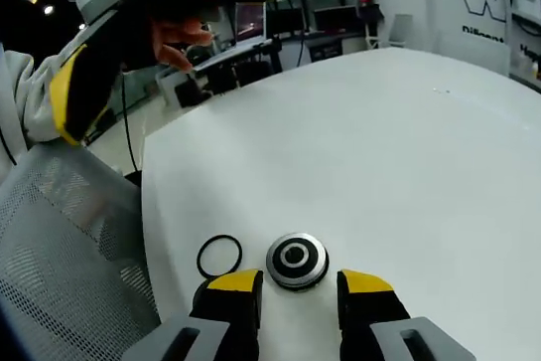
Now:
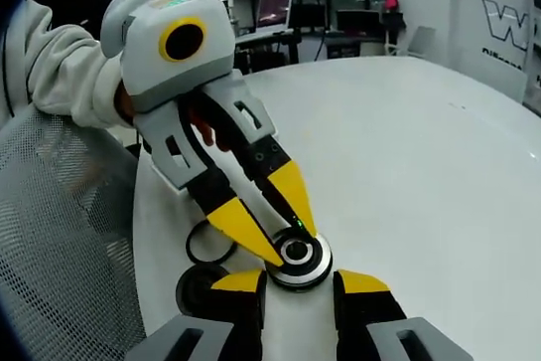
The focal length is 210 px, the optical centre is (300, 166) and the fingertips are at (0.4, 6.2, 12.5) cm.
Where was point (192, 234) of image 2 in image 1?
[201, 250]
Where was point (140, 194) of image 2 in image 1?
[147, 215]
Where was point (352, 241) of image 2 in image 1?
[348, 240]
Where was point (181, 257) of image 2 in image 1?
[193, 274]
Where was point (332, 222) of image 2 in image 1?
[327, 225]
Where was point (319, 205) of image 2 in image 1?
[314, 209]
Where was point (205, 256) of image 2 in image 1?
[216, 270]
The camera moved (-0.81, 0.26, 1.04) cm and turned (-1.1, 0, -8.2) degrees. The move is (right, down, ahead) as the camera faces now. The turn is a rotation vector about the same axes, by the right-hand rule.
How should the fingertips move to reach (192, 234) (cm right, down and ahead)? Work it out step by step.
In image 1: (201, 250)
Lens distortion: too large to triangulate
Depth ≈ 15.0 cm
Right of the camera ≈ -8.9 cm
Down from the camera ≈ 5.6 cm
Offset = (right, down, depth) − fingertips = (-8.9, 5.6, 15.0) − (0.4, 6.2, 12.5) = (-9.3, -0.6, 2.5) cm
Would closing now pinch that exact spot? no
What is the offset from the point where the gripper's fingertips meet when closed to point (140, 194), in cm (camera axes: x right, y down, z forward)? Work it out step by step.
In image 1: (147, 215)
Lens distortion: too large to triangulate
Depth ≈ 18.9 cm
Right of the camera ≈ -18.4 cm
Down from the camera ≈ 3.2 cm
Offset = (right, down, depth) − fingertips = (-18.4, 3.2, 18.9) − (0.4, 6.2, 12.5) = (-18.8, -3.0, 6.4) cm
Would closing now pinch that exact spot? no
